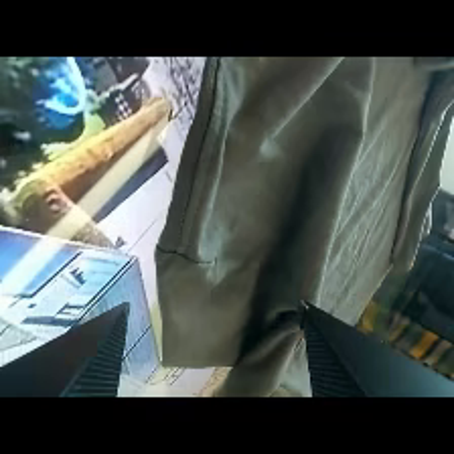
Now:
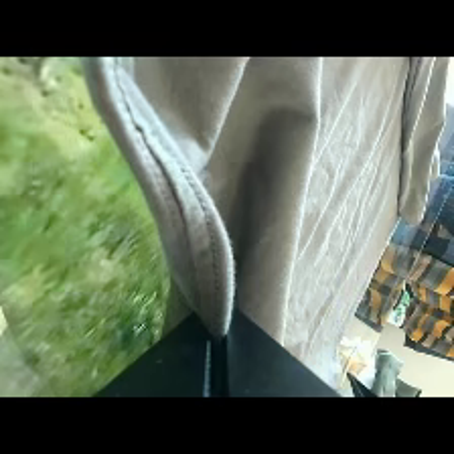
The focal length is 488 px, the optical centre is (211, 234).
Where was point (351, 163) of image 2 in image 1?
[368, 194]
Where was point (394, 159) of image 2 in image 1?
[396, 205]
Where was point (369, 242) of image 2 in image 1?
[367, 273]
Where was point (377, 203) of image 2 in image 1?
[379, 239]
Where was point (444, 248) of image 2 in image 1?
[422, 311]
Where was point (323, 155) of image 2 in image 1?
[352, 174]
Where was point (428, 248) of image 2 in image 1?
[408, 311]
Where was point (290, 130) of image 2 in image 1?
[346, 136]
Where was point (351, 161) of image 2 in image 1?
[368, 192]
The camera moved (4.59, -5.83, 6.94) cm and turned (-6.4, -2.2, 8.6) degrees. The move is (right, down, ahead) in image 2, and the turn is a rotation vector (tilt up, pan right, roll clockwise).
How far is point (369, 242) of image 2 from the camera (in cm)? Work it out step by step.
In image 1: (367, 273)
Lens distortion: small
Without the rotation = (367, 273) rotated by (6.4, 2.2, -8.6) degrees = (388, 193)
Parallax in y = 193 - 242 = -49 px
Pixels from centre = 193 - 234 = -41 px
Depth = (focal length · move down - pixels from centre · move ahead) / parallax = (488 · (-5.83) - (-41) · 6.94) / (-49) = (-2845.04 - (-284.54)) / (-49) = -2560.5 / (-49) = 52.3 cm
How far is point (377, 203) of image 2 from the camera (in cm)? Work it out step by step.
In image 1: (379, 239)
Lens distortion: small
Without the rotation = (379, 239) rotated by (6.4, 2.2, -8.6) degrees = (396, 157)
Parallax in y = 157 - 203 = -46 px
Pixels from centre = 157 - 234 = -77 px
Depth = (focal length · move down - pixels from centre · move ahead) / parallax = (488 · (-5.83) - (-77) · 6.94) / (-46) = (-2845.04 - (-534.38)) / (-46) = -2310.66 / (-46) = 50.2 cm
